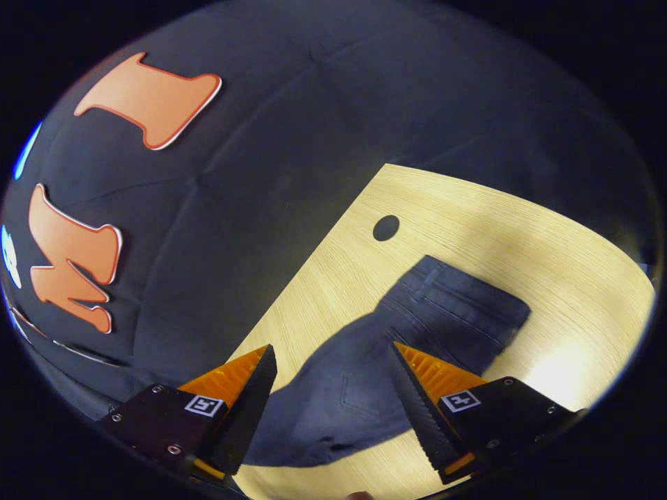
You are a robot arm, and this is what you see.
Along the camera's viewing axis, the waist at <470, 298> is 20.0 cm out.
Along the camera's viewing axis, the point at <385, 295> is 29.6 cm out.
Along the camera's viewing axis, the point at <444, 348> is 18.8 cm out.
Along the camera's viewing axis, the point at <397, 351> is 12.5 cm out.
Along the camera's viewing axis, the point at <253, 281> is 43.0 cm out.
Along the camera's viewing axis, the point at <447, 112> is 32.4 cm out.
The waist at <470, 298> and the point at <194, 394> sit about 24.8 cm from each other.
